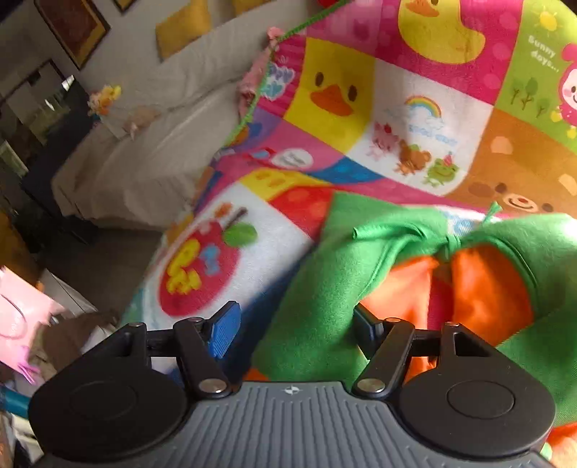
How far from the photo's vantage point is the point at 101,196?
43.96 inches

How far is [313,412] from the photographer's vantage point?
48 mm

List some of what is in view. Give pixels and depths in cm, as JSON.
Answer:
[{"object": "mat", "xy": [414, 118], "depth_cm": 33.2}, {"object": "green collar", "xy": [325, 288], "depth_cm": 14.9}, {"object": "beige sofa", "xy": [162, 107], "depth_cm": 127.2}]

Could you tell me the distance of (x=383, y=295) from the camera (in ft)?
0.493

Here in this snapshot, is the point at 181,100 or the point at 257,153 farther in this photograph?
the point at 181,100

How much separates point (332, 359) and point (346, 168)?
0.348 meters

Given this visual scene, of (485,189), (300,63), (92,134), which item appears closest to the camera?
(485,189)

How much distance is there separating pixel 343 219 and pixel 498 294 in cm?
12.7

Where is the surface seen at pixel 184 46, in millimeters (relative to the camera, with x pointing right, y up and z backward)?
(-554, 1016, -1025)

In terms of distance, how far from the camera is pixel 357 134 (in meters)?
0.438

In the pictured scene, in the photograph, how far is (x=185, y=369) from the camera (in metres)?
0.062

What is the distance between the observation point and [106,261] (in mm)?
1459

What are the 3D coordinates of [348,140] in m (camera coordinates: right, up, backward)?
(0.099, 0.183, -0.447)

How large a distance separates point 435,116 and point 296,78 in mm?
318

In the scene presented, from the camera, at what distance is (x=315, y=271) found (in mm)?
164

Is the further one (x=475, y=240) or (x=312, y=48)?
(x=312, y=48)

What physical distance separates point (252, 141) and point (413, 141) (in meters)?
0.355

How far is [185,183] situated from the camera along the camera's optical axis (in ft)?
2.401
